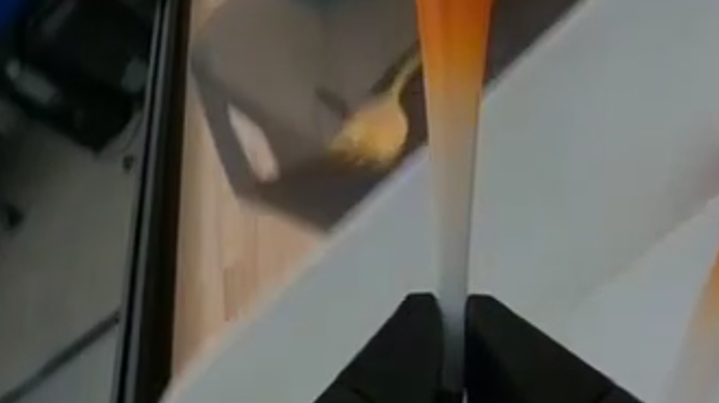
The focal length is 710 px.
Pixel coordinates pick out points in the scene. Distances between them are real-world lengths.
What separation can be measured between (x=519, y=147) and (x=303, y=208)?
72mm

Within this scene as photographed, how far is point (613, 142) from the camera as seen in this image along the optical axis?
0.601 ft

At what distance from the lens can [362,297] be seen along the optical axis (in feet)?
0.59

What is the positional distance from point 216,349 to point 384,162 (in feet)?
0.29

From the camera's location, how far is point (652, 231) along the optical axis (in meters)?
0.20

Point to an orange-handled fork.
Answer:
[452,9]

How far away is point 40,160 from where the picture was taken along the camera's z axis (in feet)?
11.86

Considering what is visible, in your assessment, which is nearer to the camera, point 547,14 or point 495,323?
point 495,323

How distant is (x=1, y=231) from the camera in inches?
137.36

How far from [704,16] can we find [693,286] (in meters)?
0.07

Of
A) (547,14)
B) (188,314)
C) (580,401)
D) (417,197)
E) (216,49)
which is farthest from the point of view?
(188,314)

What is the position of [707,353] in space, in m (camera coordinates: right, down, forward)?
(0.088, 0.039, 0.173)

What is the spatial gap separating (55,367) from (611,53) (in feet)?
8.33

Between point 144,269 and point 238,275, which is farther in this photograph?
point 144,269

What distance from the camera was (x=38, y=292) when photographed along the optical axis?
110.38 inches

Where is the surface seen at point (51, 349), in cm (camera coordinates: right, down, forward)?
(-106.2, 51.3, 248.5)

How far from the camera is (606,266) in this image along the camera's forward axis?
0.20 m

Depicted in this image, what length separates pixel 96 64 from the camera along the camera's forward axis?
285.1 centimetres
